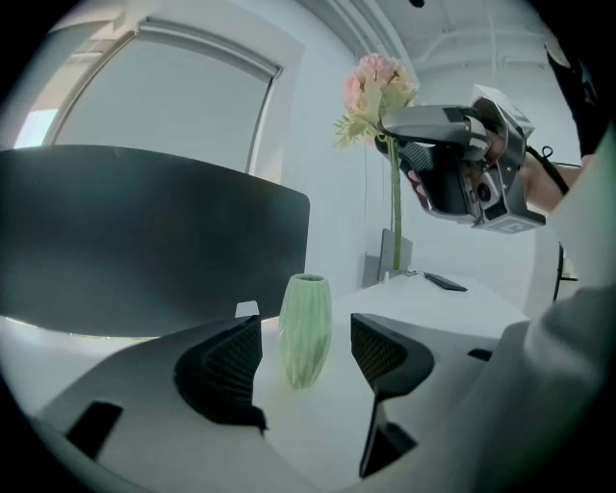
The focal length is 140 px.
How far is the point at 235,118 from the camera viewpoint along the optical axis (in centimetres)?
37.6

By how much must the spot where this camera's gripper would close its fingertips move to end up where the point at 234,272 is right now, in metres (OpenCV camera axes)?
(-0.113, -0.016, 0.083)

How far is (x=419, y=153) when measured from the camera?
11.5 centimetres

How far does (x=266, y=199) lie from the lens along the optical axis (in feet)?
0.706

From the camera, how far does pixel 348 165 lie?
0.527 metres

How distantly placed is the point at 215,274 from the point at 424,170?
276 mm

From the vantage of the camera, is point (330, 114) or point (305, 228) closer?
point (305, 228)

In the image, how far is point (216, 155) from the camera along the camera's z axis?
36.3cm

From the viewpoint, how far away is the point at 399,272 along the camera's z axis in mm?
845

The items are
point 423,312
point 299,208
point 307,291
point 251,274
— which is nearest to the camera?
point 307,291

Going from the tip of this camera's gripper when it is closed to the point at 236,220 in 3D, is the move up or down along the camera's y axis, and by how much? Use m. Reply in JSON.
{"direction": "up", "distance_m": 0.089}

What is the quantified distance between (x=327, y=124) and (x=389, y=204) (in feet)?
2.535

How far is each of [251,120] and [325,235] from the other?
1.654 feet

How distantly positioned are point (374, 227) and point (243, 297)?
757 millimetres

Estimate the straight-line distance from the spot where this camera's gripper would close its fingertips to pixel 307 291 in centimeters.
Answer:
2.2

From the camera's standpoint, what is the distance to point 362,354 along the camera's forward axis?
0.240 feet

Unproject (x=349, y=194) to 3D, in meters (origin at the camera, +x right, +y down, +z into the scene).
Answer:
(0.165, -0.207, 0.542)

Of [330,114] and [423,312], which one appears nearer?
[423,312]

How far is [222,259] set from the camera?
180mm

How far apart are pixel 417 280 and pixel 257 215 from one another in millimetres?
841

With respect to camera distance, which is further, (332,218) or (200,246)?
(332,218)

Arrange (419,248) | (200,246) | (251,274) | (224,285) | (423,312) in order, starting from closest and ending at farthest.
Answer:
(200,246), (224,285), (251,274), (423,312), (419,248)

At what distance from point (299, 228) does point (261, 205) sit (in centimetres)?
8.6

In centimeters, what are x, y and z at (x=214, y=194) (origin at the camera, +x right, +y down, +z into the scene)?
(-12.0, -6.6, 16.2)

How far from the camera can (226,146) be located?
14.93 inches

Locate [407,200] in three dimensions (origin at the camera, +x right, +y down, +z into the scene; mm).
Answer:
(847, -389, 1065)

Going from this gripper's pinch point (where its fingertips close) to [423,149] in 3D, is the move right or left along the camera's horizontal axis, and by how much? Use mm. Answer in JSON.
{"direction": "right", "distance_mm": 116}
